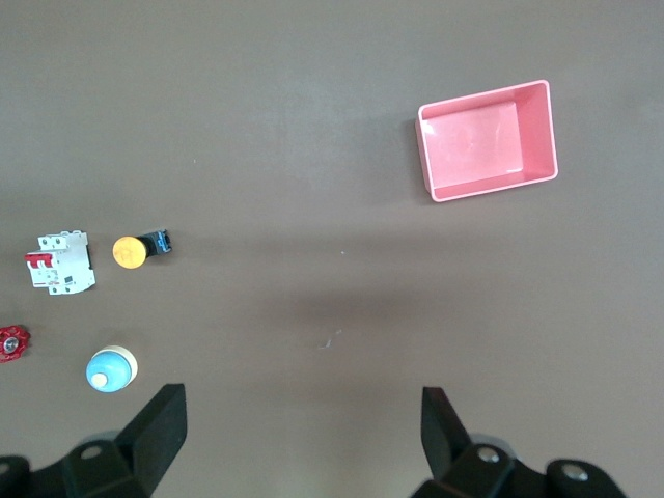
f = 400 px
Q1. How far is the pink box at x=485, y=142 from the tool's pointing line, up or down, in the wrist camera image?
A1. up by 15.6 cm

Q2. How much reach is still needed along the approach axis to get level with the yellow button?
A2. 31.7 cm

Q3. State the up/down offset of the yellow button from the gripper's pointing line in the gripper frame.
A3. up by 2.0 cm

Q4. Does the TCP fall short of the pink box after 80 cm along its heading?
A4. no

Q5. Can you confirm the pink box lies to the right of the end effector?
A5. yes

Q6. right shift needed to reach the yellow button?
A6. no

